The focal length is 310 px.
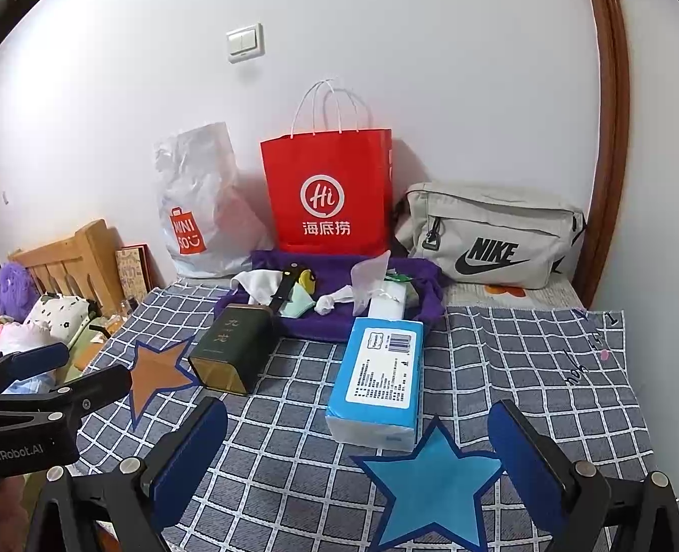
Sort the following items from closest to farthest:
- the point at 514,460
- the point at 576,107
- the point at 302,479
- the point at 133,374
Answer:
the point at 514,460
the point at 302,479
the point at 133,374
the point at 576,107

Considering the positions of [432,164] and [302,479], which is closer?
[302,479]

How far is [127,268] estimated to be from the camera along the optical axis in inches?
35.18

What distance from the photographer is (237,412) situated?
0.347 meters

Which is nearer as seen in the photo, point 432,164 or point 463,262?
point 463,262

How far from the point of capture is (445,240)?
0.538 metres

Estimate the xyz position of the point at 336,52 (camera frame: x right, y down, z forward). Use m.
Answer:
(-0.014, -0.471, 0.526)

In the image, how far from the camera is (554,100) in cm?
45.9

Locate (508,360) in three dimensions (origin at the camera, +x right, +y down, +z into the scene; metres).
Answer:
(0.236, 0.114, 0.375)

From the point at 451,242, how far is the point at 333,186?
9.31 inches

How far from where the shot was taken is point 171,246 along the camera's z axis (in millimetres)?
627

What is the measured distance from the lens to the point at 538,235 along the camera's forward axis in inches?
19.07

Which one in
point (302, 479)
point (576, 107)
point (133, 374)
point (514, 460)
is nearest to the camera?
point (514, 460)

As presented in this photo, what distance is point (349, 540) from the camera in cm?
20.5

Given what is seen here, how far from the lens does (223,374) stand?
1.179 feet

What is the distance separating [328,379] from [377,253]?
0.954 ft

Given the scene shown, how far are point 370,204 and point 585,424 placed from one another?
19.35 inches

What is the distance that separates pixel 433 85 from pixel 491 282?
41.3 centimetres

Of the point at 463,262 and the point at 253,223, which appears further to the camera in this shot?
the point at 253,223

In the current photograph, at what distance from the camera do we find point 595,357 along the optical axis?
13.65 inches

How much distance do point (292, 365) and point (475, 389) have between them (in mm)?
247

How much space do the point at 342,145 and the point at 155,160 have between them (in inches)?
14.76

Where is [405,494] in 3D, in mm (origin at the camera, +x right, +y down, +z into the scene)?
(62, 208, 239)
